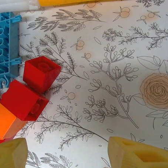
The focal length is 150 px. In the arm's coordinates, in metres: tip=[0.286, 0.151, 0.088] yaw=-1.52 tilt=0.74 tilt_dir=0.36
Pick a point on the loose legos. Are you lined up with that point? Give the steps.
Loose legos: pixel (22, 100)
Spot straight below the gripper: (84, 136)
Offset right in the image ≈ -0.062 m
Offset up in the image ≈ 0.039 m
Image right, in the arm's axes = (cos(yaw), sin(yaw)) = (cos(-1.52), sin(-1.52)) = (0.051, -0.999)
Image up, in the arm's axes = (-sin(yaw), cos(yaw)) = (0.999, 0.051)
Move = offset right × image right + offset up × image up = -0.062 × (0.051, -0.999) + 0.039 × (0.999, 0.051) = (0.036, 0.064) m
Target = tip + move = (0.286, 0.151) + (0.036, 0.064) = (0.322, 0.215) m
Length of the move = √(0.036² + 0.064²) = 0.073 m
Lined up (within 0.02 m)? 0.073 ≥ 0.02, so no
